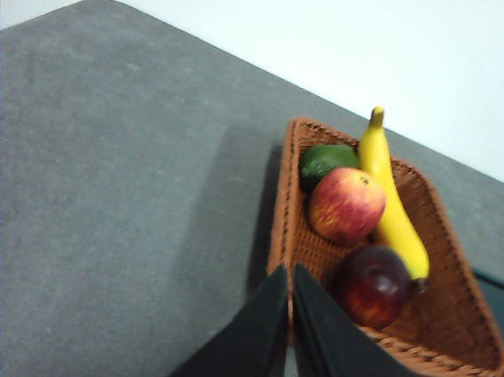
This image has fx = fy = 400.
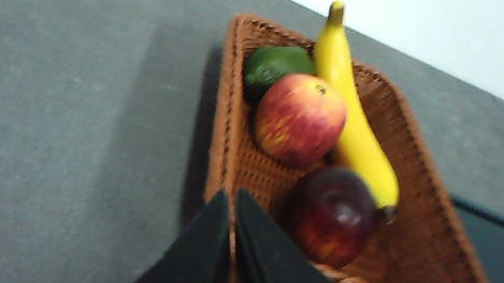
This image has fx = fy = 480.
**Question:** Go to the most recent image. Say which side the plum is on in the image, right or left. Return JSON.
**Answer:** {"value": "right"}

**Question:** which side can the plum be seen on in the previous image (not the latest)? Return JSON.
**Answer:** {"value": "right"}

